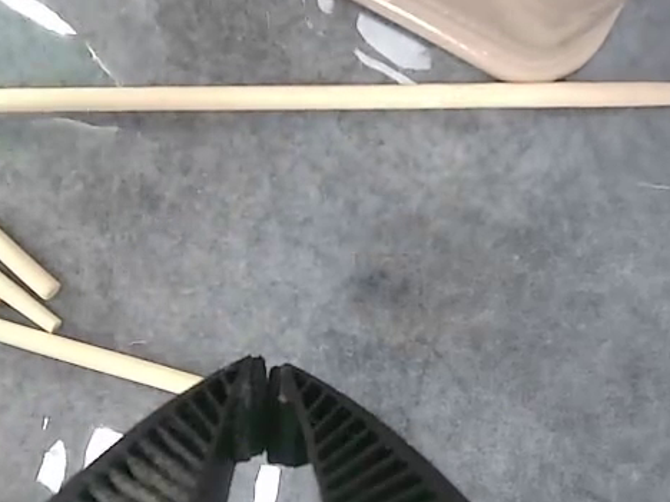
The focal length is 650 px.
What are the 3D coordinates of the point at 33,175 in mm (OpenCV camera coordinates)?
(-78, -20, 166)

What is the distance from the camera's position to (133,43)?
16.5cm

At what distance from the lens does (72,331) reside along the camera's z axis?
16.5 centimetres

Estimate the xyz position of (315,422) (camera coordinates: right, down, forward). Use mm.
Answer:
(-3, 29, 109)

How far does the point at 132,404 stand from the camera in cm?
16.4

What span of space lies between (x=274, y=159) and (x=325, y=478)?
90mm

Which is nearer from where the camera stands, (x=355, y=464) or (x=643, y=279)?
(x=355, y=464)

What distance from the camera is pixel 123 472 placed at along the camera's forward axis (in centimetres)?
9.0

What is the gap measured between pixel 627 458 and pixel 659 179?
0.067 meters

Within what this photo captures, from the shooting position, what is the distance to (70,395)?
164 mm

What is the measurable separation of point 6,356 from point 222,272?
0.061m

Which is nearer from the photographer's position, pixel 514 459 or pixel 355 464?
pixel 355 464

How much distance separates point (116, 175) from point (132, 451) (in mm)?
89

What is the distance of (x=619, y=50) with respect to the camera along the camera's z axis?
0.160 m

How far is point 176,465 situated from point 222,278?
0.247ft

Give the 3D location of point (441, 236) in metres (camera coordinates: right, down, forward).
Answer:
(0.026, -0.003, 0.161)

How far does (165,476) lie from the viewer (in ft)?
0.296

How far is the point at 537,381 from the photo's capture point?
16.0cm

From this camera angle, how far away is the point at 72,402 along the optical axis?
164 mm

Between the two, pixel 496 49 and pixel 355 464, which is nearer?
pixel 355 464

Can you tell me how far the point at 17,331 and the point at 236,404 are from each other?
0.084 meters
